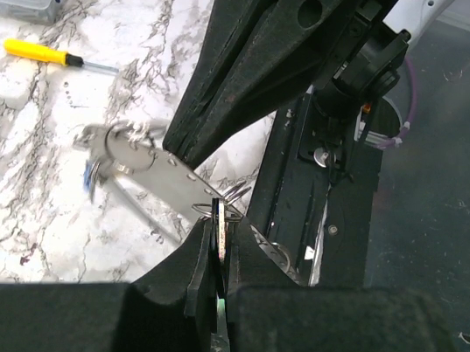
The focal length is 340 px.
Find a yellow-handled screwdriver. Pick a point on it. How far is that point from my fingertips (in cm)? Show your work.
Where the fingertips would meet: pixel (225, 224), depth ≈ 14.9 cm
Yellow-handled screwdriver: pixel (17, 47), depth ≈ 43.6 cm
Forward = object depth − fingertip depth = 43.6 − 14.9 = 28.7 cm
Right of the fingertips ≈ -28.1 cm
Down from the fingertips ≈ -19.0 cm
Total distance = √(forward² + right² + down²) = √(28.7² + (-28.1)² + (-19.0)²) = 44.4 cm
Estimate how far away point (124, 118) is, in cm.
43.7
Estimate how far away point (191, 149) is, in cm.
14.5
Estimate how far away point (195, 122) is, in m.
0.14
